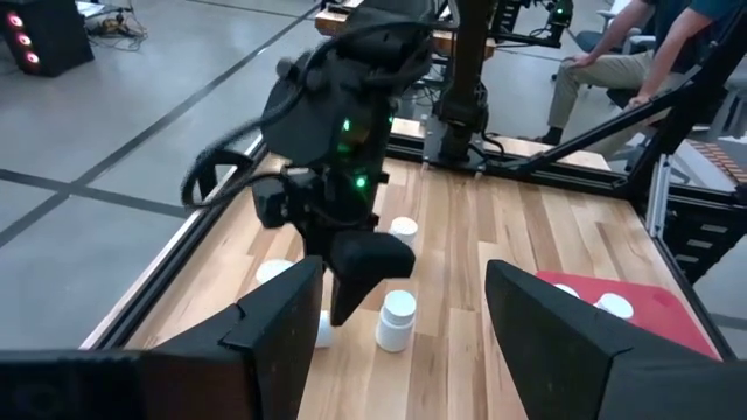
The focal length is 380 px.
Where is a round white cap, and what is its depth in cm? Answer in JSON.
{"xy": [265, 268], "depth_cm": 44.1}
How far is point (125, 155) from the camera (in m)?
2.100
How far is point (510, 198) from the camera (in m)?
0.718
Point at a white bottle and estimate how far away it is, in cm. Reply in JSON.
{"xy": [395, 326], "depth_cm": 41.7}
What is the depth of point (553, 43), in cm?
167.6
